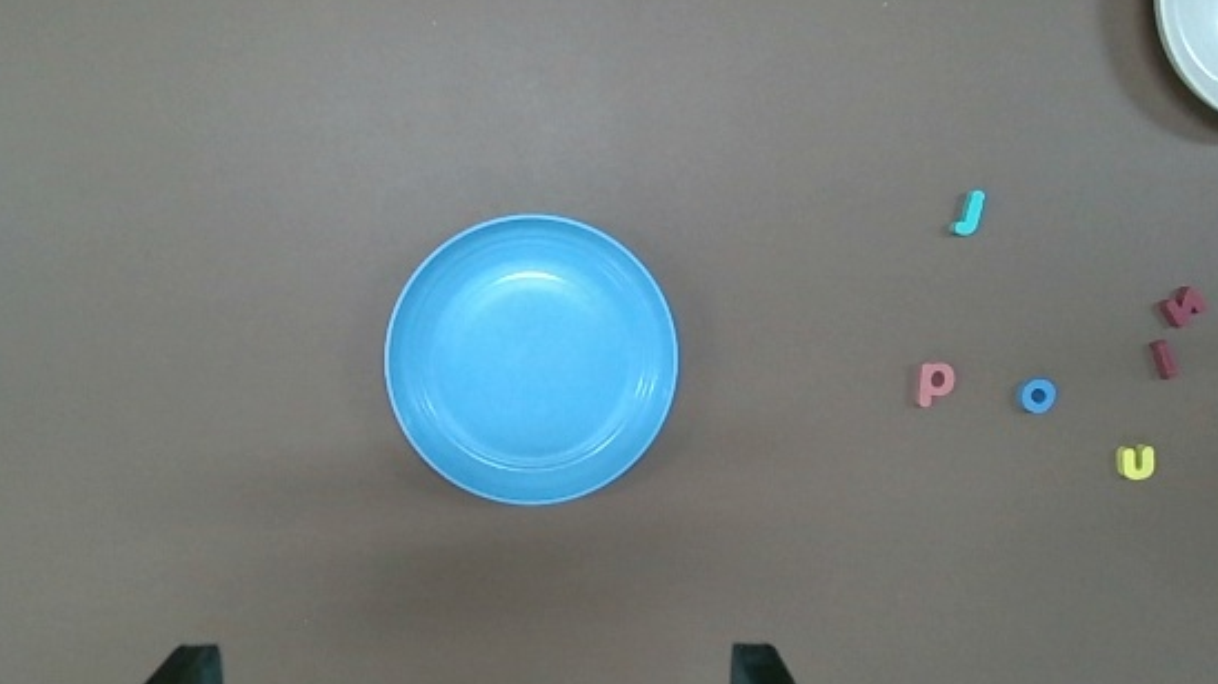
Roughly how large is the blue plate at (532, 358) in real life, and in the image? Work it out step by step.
True size ≈ 19.8 cm
Edge pixels: (385, 360), (679, 360)
Size in the image = 679 − 385 = 294 px
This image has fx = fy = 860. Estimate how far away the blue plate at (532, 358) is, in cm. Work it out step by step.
Depth = focal length × true size ÷ size in the image = 860 × 19.8 ÷ 294 = 57.9 cm
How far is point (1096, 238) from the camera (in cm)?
61.2
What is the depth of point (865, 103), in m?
0.596
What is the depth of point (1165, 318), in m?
0.619
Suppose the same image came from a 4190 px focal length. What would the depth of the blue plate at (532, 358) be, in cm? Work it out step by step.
Depth = focal length × true size ÷ size in the image = 4190 × 19.8 ÷ 294 = 282.2 cm
